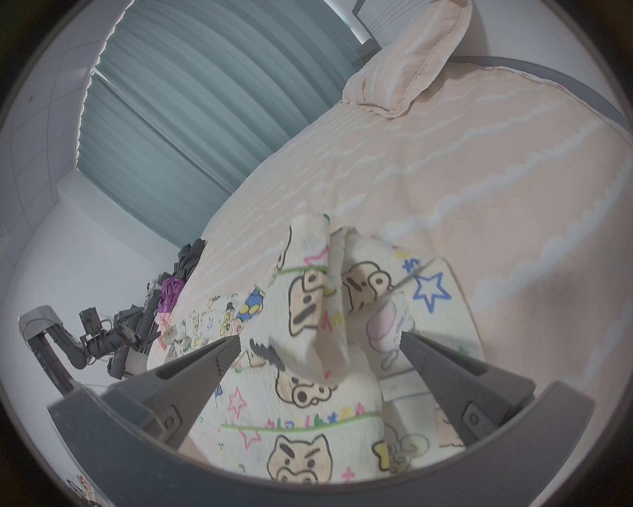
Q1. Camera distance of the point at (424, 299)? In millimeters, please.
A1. The point at (424, 299) sits about 92 millimeters away.

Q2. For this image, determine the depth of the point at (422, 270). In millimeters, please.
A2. Around 101 millimeters.

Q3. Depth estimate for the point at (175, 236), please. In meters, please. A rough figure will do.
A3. Looks like 2.07 meters.

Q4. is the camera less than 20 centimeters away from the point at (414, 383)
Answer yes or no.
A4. Yes.

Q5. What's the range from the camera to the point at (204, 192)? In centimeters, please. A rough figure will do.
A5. The point at (204, 192) sits about 162 centimeters away.

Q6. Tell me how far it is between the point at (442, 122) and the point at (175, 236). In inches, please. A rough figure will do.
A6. 116 inches

